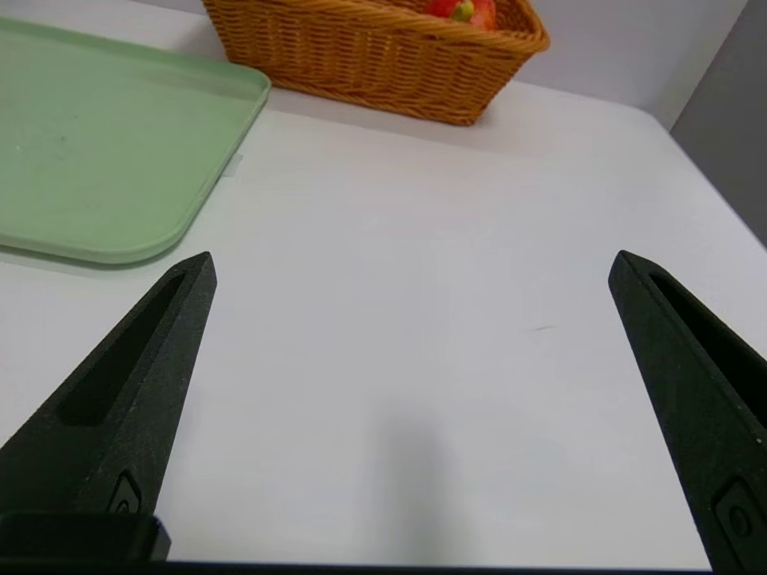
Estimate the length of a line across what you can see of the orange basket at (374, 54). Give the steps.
Actual size ≈ 23.7 cm
Opposite edges: (235, 62), (523, 62)
Size in the image = 523 − 235 = 288 px
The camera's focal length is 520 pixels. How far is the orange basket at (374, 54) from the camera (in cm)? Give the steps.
Distance = focal length × actual size ÷ size in the image = 520 × 23.7 ÷ 288 = 42.8 cm
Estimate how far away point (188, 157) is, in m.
0.340
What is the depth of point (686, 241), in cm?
37.4
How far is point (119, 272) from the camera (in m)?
0.254
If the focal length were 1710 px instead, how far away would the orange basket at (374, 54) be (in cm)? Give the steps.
Distance = focal length × actual size ÷ size in the image = 1710 × 23.7 ÷ 288 = 140.7 cm
